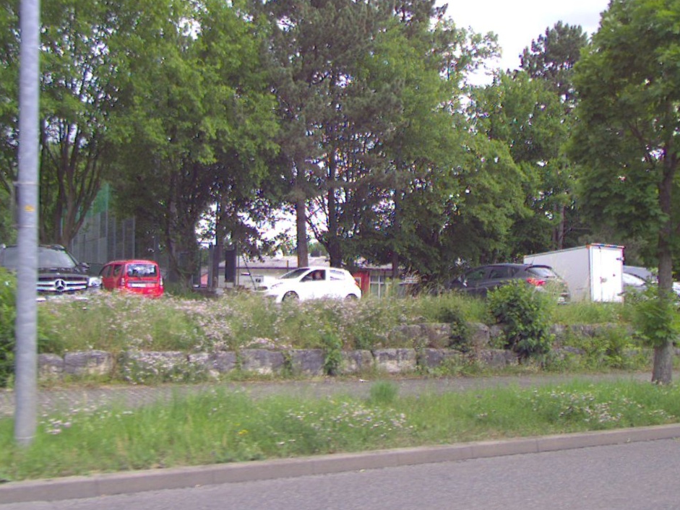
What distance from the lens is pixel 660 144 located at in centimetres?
1191

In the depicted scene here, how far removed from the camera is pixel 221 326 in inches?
466

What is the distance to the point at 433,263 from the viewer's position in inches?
1455

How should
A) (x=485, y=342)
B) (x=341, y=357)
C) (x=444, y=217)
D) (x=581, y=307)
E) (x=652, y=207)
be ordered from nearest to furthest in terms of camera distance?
(x=652, y=207) < (x=341, y=357) < (x=485, y=342) < (x=581, y=307) < (x=444, y=217)

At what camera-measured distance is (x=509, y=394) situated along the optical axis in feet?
31.4

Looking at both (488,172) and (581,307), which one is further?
(488,172)

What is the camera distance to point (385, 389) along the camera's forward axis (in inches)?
380

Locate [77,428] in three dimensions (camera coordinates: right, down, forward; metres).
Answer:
(-2.40, 1.53, 6.28)

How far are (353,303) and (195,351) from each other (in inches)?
145

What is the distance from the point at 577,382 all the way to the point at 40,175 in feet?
77.6

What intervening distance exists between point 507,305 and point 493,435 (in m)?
8.10

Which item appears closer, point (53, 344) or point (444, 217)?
point (53, 344)

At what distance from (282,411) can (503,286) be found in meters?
9.64

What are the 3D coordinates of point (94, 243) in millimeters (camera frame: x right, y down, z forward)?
(-20497, -899, 58253)

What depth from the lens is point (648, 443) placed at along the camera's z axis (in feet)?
27.7

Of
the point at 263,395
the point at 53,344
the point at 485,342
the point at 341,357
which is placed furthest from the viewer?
the point at 485,342

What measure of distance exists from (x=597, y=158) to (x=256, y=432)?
723cm

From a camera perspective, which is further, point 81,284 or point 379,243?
point 379,243

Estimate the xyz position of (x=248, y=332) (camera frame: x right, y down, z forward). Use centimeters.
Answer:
(-157, 129, 1210)

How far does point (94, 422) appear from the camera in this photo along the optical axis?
21.4 ft

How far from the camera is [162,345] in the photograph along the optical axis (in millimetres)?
11050

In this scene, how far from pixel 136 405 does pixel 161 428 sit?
2.42 feet

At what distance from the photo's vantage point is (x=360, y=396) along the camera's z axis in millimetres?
9036
